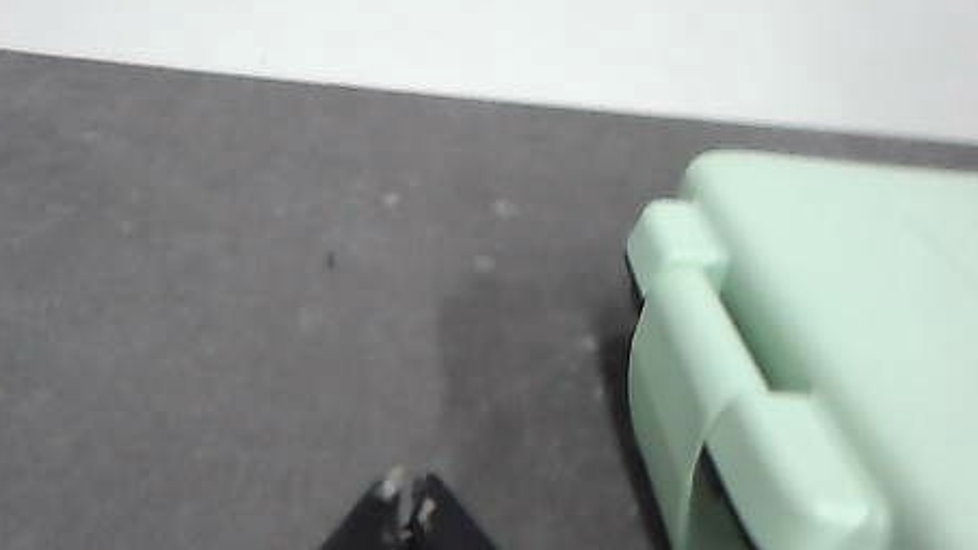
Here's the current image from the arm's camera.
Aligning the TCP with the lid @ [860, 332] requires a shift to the right.
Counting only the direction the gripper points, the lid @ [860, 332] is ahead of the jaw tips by 14.9 cm.
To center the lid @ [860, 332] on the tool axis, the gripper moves 12.6 cm to the right and 4.1 cm down.
